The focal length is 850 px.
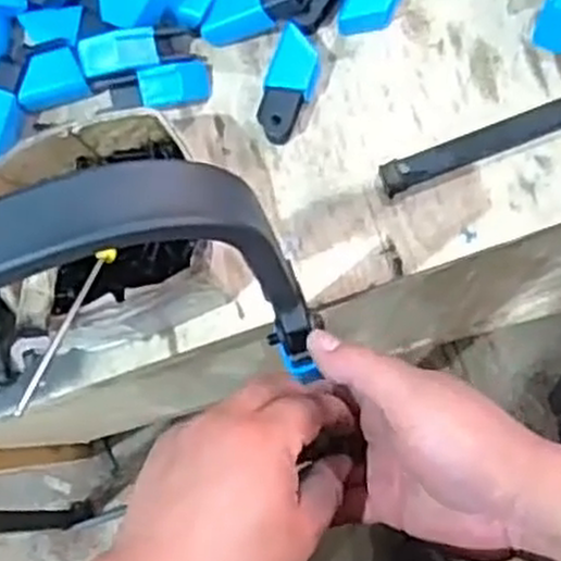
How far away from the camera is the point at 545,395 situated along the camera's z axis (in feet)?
4.438

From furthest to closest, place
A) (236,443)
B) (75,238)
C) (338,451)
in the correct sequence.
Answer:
(338,451) > (236,443) > (75,238)

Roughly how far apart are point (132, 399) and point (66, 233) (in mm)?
602

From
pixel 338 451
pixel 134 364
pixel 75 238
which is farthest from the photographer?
pixel 134 364

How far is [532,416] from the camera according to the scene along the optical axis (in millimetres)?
1344

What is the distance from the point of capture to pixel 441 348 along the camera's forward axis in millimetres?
1398

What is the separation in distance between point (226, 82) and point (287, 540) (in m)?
0.406

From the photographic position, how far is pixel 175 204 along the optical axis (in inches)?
14.33

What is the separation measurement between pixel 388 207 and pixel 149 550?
1.165ft

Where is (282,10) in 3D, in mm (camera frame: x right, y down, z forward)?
(1, -203, 653)

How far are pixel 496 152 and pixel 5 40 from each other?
15.53 inches

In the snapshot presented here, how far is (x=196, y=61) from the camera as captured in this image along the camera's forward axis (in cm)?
67.1

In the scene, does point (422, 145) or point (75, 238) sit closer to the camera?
point (75, 238)

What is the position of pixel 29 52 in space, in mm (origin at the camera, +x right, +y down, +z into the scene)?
(-195, -177, 673)

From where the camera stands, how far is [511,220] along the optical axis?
2.099 feet

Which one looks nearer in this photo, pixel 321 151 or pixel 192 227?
pixel 192 227

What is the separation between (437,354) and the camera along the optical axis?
1400 millimetres

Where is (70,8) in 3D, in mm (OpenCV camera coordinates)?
(-165, -213, 680)

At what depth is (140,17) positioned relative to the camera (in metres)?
0.645

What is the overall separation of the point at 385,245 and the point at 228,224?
10.96 inches

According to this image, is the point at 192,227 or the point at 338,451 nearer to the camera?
the point at 192,227

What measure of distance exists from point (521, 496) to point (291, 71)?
0.392 metres

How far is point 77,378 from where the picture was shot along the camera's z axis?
0.642 m
